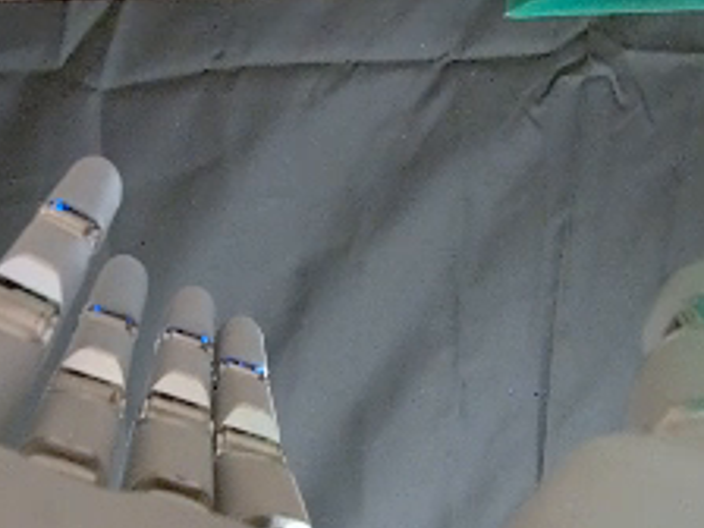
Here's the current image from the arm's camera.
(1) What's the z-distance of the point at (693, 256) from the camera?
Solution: It's about 685 mm away.
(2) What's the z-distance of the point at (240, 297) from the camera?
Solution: It's about 570 mm away.
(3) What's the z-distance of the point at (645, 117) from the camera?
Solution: It's about 650 mm away.
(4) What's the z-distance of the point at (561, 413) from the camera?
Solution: It's about 673 mm away.
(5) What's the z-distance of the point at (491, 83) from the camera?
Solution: It's about 605 mm away.
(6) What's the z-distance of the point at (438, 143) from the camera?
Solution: It's about 600 mm away.
